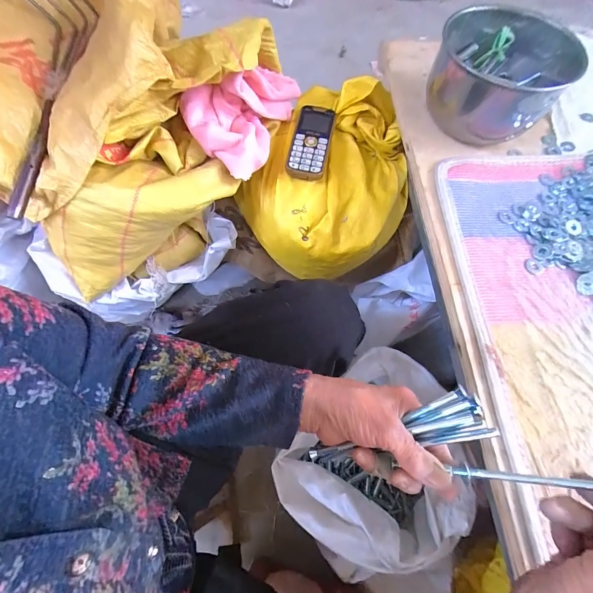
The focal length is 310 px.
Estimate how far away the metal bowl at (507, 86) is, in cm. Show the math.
Opposite edges: (428, 74), (584, 73)
Physical span across the view ≈ 21.0 cm
Span in pixels = √((584 - 428)² + (74 - 73)²) = 156 px
Depth = focal length · physical span / span in pixels = 310 · 21.0 / 156 = 41.7 cm
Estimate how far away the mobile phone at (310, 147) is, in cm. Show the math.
Opposite edges: (318, 107), (302, 179)
Physical span across the view ≈ 11.1 cm
Span in pixels = √((318 - 302)² + (179 - 107)²) = 74 px
Depth = focal length · physical span / span in pixels = 310 · 11.1 / 74 = 46.5 cm
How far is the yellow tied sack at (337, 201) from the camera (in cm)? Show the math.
Opposite edges: (321, 86), (321, 278)
Physical span across the view ≈ 31.3 cm
Span in pixels = 278 - 86 = 192 px
Depth = focal length · physical span / span in pixels = 310 · 31.3 / 192 = 50.5 cm
